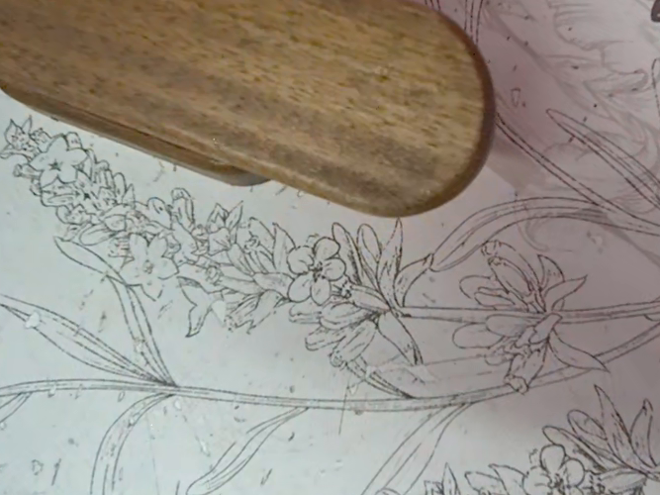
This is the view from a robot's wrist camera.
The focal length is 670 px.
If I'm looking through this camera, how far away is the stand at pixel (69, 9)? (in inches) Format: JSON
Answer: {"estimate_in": 7}
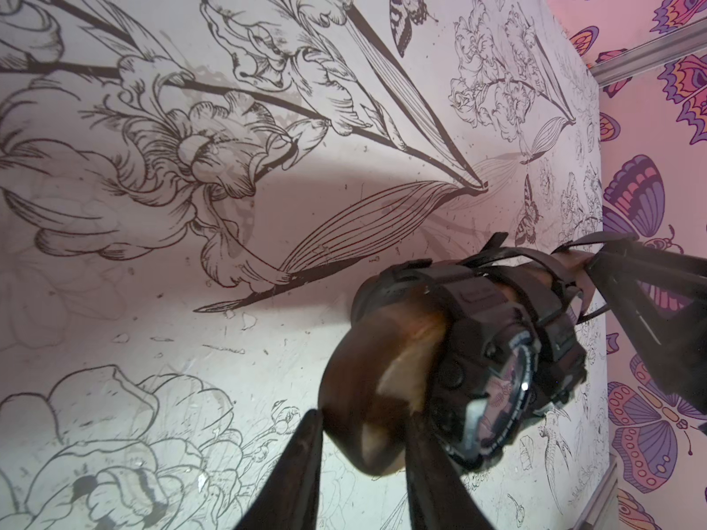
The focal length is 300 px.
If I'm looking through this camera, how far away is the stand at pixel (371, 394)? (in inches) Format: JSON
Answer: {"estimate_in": 3}
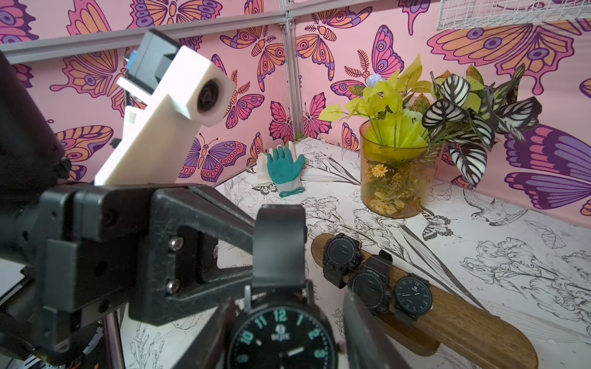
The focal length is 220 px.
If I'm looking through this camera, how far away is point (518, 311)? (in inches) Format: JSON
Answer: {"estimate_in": 13}
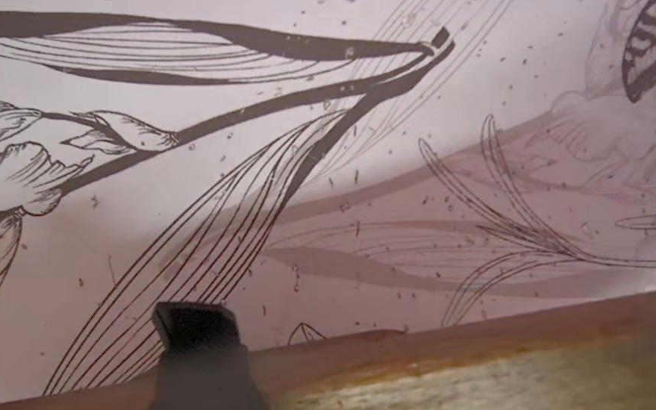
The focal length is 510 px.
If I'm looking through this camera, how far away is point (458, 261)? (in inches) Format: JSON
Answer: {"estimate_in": 8}
